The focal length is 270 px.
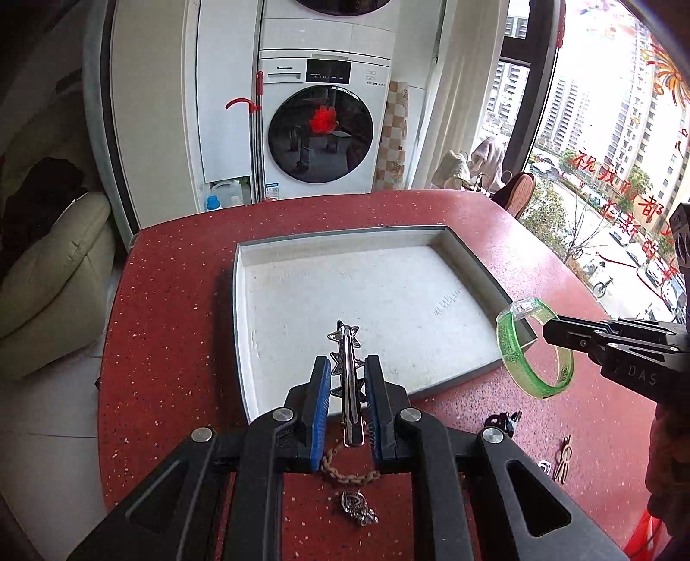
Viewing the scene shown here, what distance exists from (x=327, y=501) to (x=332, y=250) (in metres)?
0.277

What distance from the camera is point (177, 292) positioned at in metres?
0.275

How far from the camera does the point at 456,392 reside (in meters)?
0.228

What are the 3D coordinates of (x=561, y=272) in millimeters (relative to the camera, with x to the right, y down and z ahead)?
(416, -43, 396)

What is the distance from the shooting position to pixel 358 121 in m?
1.062

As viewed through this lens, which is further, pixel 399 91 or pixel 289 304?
pixel 399 91

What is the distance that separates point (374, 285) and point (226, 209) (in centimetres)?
28.9

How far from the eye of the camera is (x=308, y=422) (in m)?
0.072

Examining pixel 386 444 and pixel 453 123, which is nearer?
pixel 386 444

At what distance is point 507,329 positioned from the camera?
143 millimetres

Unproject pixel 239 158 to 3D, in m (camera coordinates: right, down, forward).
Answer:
(-0.496, -0.625, 1.032)

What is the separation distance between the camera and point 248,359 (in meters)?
0.222

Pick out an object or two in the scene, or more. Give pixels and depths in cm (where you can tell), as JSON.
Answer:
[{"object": "brown braided cord", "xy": [345, 477]}, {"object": "silver pendant", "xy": [358, 507], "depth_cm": 15.0}, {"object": "bangle", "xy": [535, 354]}, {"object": "washing machine", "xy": [321, 130], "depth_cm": 103.9}, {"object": "thin metal pin", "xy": [563, 458]}]

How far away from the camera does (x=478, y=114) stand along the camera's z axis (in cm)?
85.7

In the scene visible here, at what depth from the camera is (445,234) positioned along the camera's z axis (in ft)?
1.208

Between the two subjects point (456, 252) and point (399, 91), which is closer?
point (456, 252)

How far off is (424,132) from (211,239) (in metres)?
1.474

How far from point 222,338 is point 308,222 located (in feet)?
0.745
